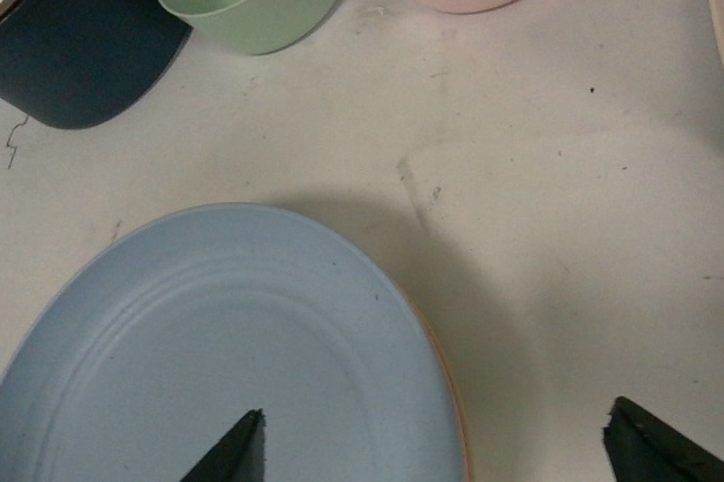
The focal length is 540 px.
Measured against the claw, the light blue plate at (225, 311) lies left.
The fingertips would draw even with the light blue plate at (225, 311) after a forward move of 14 cm.
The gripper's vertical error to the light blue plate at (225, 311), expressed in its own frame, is 7 cm down.
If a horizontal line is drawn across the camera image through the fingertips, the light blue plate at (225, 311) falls above it.
